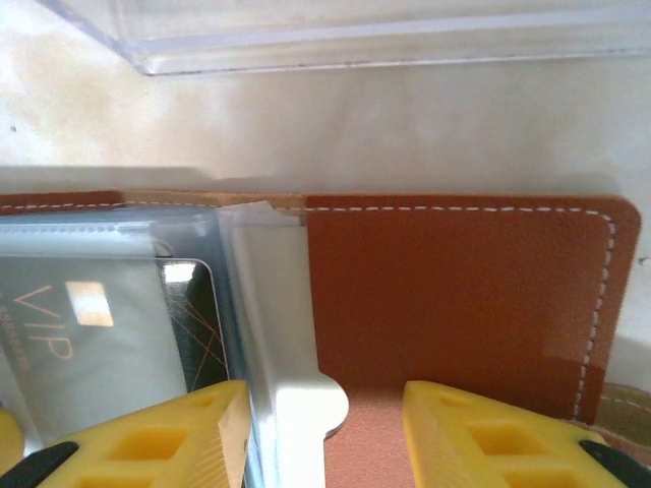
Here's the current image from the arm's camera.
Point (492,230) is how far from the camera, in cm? I'd say 7.5 centimetres.
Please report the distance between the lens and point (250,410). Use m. About 0.095 metres from the camera.
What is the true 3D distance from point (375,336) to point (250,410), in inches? ~1.4 inches
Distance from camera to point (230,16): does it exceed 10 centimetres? No.
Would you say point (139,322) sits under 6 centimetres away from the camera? No.
